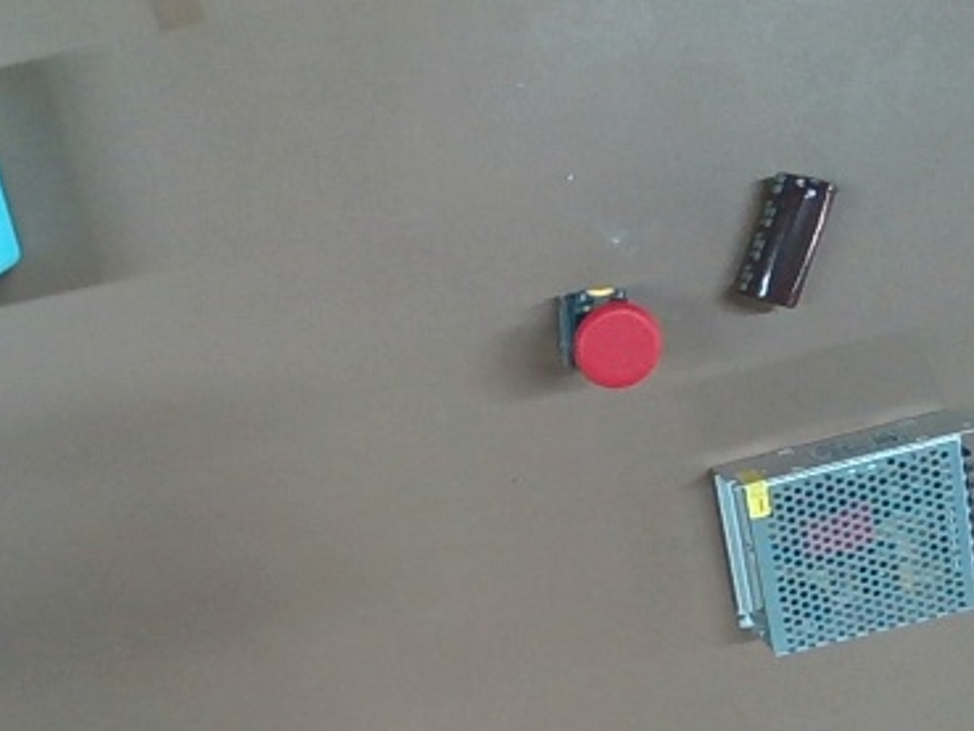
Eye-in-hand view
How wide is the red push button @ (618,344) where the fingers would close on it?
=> 1.5 inches
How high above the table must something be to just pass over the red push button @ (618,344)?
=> 2.9 inches
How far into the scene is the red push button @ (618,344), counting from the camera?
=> 18.0 inches
